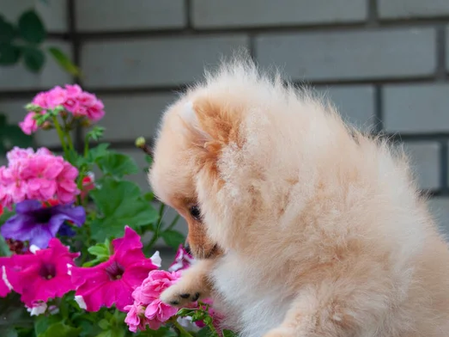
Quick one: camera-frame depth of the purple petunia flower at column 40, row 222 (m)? 0.987 m
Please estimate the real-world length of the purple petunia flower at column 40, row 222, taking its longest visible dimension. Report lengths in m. 0.077 m
